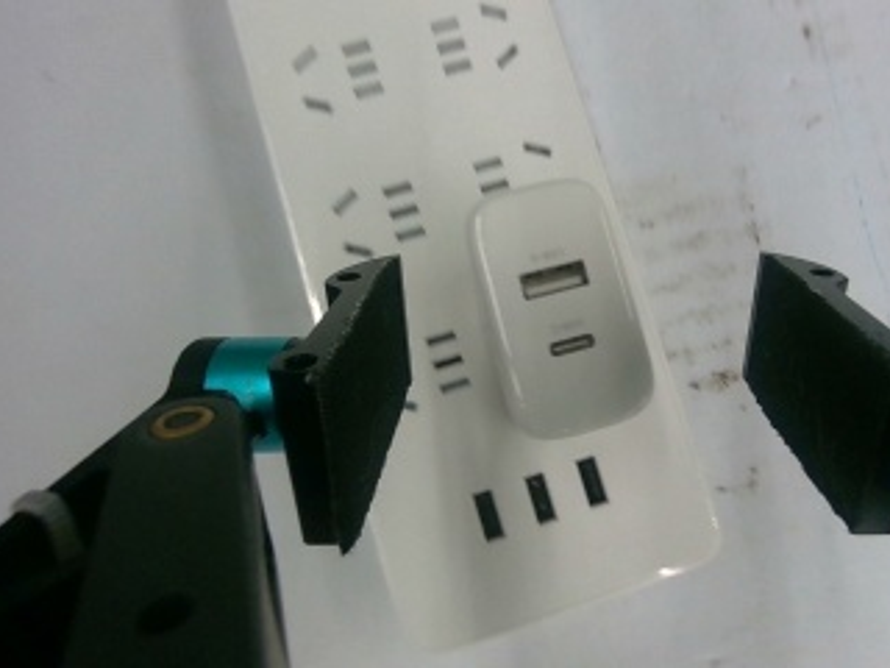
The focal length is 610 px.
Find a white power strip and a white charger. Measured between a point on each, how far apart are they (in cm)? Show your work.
White power strip: at (421, 109), depth: about 16.6 cm
White charger: at (593, 324), depth: about 15.7 cm
Gap across the image: about 7.5 cm
Depth gap = 16.6 - 15.7 = 0.9 cm
Distance = sqrt(gap across the image^2 + depth gap^2) = sqrt(7.5^2 + 0.9^2) = 7.6 cm
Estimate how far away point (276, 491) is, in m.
0.179
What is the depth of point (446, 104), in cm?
16.6
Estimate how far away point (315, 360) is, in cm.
7.8
